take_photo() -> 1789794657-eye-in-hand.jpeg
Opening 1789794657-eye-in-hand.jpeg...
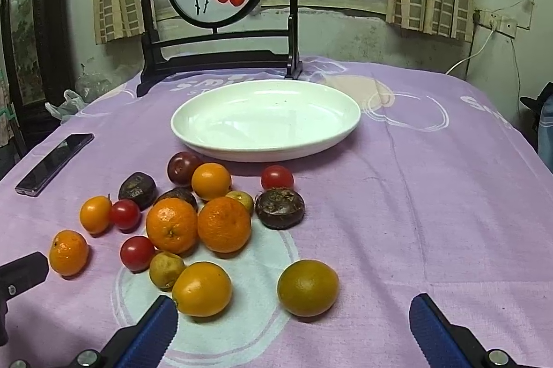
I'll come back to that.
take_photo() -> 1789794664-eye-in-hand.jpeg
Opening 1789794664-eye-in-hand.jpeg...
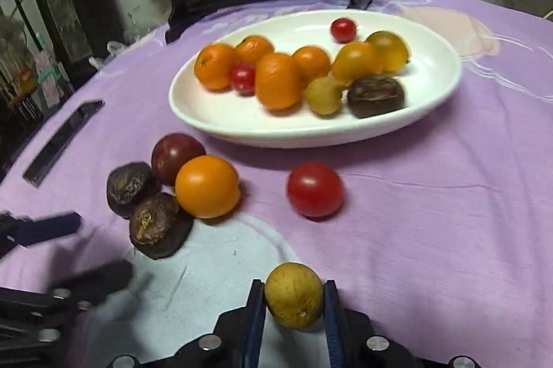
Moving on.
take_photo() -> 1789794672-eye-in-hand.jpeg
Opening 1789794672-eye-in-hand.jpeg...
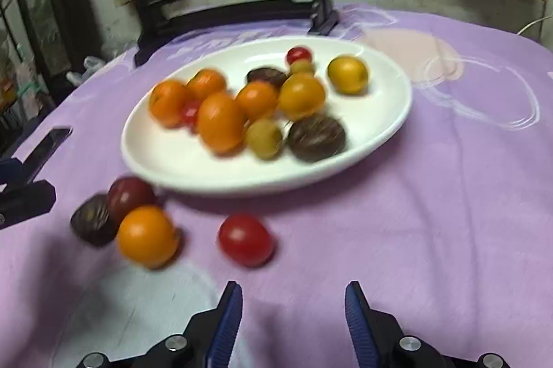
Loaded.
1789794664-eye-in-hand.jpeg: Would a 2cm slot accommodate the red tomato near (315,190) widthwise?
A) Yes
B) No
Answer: B) No
